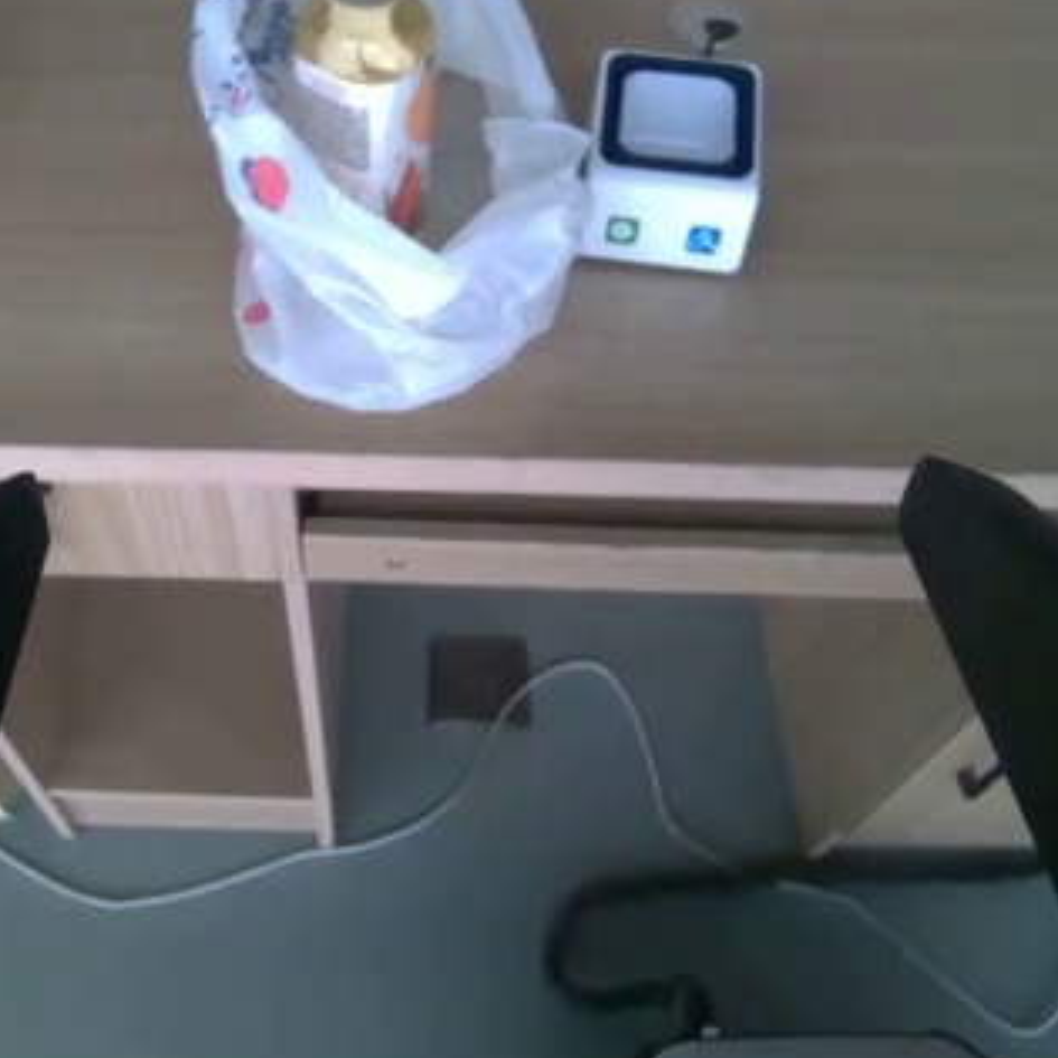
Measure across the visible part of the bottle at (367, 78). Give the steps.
Actual size ≈ 6.6 cm
Endpoints: (297, 78), (431, 78)
Size in pixels = 431 - 297 = 134 px
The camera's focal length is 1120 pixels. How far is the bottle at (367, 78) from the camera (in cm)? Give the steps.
Depth = focal length · actual size / size in pixels = 1120 · 6.6 / 134 = 55.2 cm
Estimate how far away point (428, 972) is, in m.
1.093
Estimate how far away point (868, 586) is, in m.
0.672
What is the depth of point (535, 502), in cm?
64.4
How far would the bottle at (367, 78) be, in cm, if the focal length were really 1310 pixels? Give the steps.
Depth = focal length · actual size / size in pixels = 1310 · 6.6 / 134 = 64.5 cm
